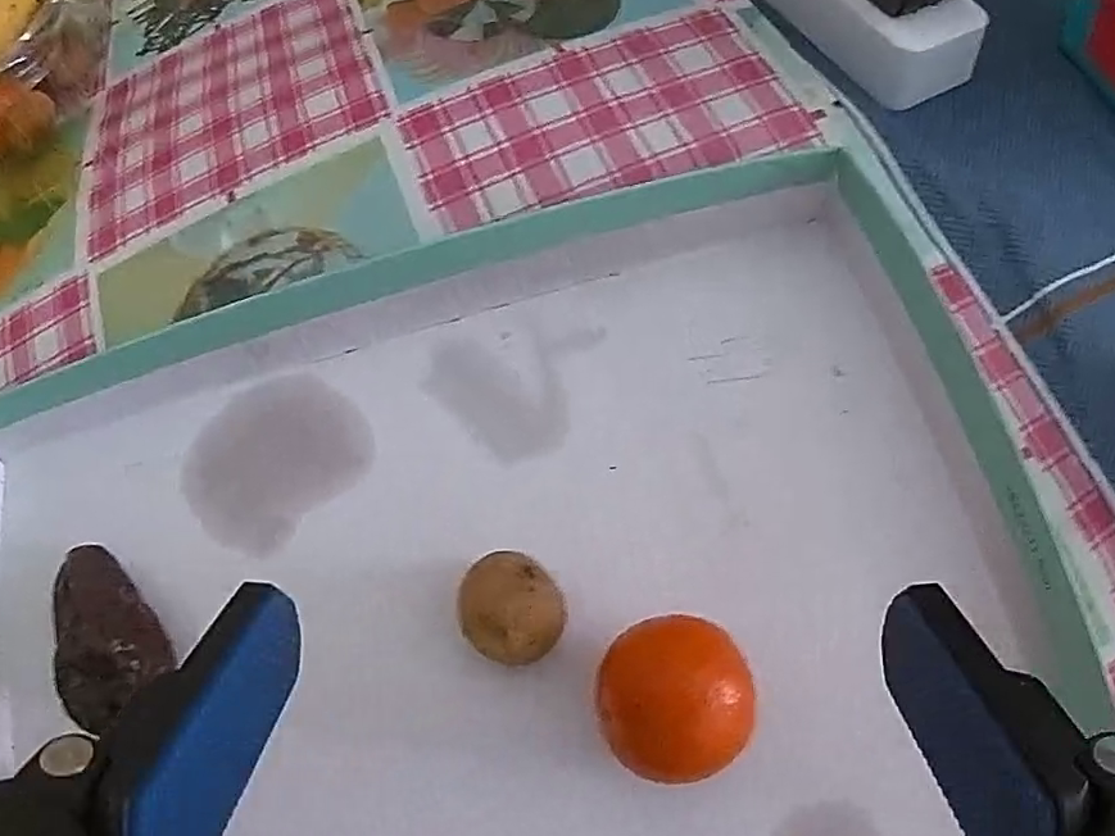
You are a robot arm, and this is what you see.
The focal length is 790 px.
Operator: Looking at the gripper camera image, is the small brown round fruit @ (513,609) narrower than 3.7 cm?
A. Yes B. No
Robot: A
Operator: How must the small brown round fruit @ (513,609) translate in the camera frame (left/right, up/down, forward/back) to arrive where the orange @ (670,680) is?
A. 3.2 cm left, then 0.9 cm down, then 2.0 cm back B. 3.2 cm right, then 0.9 cm down, then 2.0 cm back
Robot: B
